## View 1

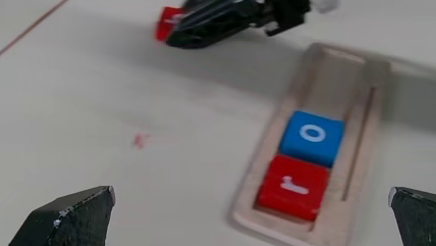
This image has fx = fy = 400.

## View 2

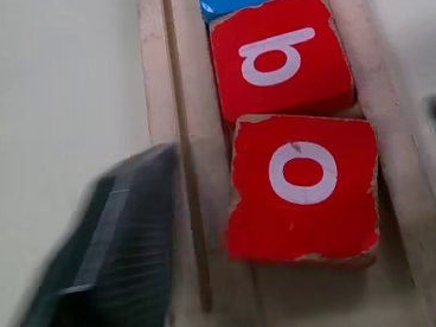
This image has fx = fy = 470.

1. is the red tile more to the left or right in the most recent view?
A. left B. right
B
